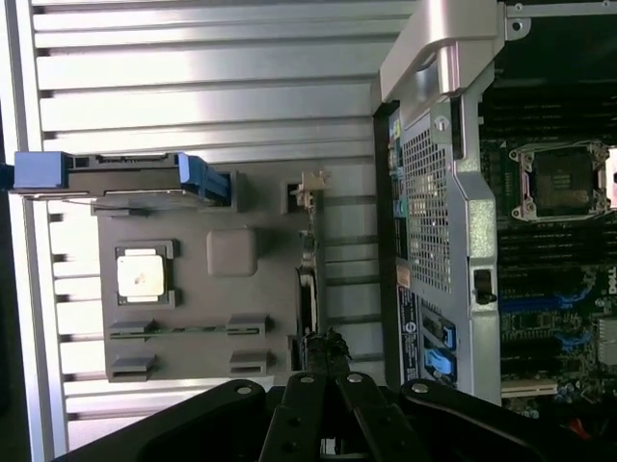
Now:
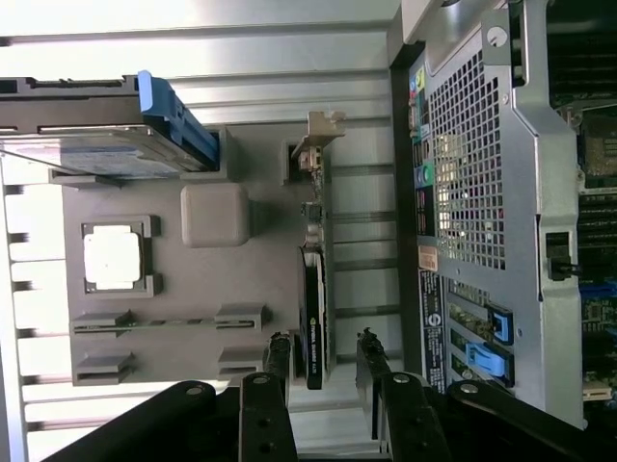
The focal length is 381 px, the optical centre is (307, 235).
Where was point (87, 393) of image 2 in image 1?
[119, 388]
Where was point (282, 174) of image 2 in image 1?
[282, 206]
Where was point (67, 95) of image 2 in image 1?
[125, 168]
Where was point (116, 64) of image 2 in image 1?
[142, 111]
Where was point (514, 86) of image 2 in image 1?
[454, 159]
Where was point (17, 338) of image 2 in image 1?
[59, 342]
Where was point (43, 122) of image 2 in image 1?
[108, 188]
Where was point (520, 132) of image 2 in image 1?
[457, 194]
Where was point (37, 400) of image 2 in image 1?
[76, 394]
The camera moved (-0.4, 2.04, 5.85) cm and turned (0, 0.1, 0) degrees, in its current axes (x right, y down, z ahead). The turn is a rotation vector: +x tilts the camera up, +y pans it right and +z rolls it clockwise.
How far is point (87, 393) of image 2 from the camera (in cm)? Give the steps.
Same point in image 1: (119, 388)
Lens distortion: small
Without the rotation = (119, 388) rotated by (0, -0.1, 0) degrees = (118, 388)
Parallax in x = 118 - 87 = 31 px
Pixels from centre = 118 - 307 = -189 px
Depth = (focal length * move right - pixels from centre * move ahead) / parallax = (381 * (-0.4) - (-189) * 5.85) / 31 = (-152.4 - (-1105.65)) / 31 = 953.25 / 31 = 30.8 cm
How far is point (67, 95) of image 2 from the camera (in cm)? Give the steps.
Same point in image 1: (125, 168)
Lens distortion: small
Without the rotation = (125, 168) rotated by (0, -0.1, 0) degrees = (124, 168)
Parallax in y = 168 - 95 = 73 px
Pixels from centre = 168 - 235 = -67 px
Depth = (focal length * move down - pixels from centre * move ahead) / parallax = (381 * 2.04 - (-67) * 5.85) / 73 = (777.24 - (-391.95)) / 73 = 1169.19 / 73 = 16.0 cm
